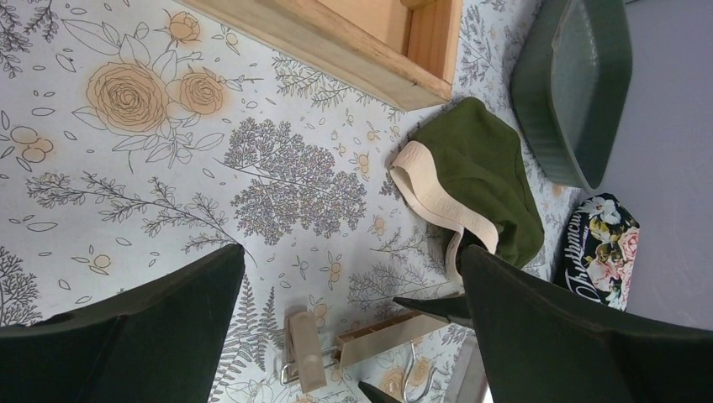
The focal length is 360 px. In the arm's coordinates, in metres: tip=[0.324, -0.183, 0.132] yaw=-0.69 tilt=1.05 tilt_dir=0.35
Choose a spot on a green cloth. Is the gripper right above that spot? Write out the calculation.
Green cloth: at (468, 138)
Where the gripper would land: (230, 229)
Error right in the picture: about 0.267 m
Error up in the picture: about 0.088 m
Picture right, in the arm's axes = (cos(yaw), sin(yaw)) = (cos(-0.69), sin(-0.69)) = (0.771, -0.637)
Picture up, in the arm's axes = (-sin(yaw), cos(yaw)) = (0.637, 0.771)
Move = error right * picture right + error up * picture up = 0.267 * (0.771, -0.637) + 0.088 * (0.637, 0.771) = (0.262, -0.102) m
Goal = tip + move = (0.324, -0.183) + (0.262, -0.102) = (0.586, -0.285) m
Length of the move = sqrt(0.262^2 + (-0.102)^2) = 0.281 m
Lined up (within 0.02 m)? 0.281 >= 0.02, so no
